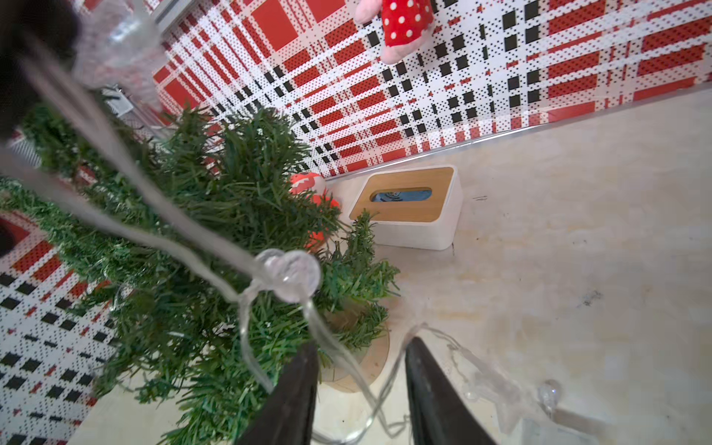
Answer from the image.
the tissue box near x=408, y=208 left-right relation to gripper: right
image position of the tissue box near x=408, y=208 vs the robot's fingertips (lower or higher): higher
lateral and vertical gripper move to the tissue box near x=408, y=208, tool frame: right: 0.078 m; down: 0.077 m
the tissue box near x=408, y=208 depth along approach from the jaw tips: 0.304 m
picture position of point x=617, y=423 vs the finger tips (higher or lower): lower
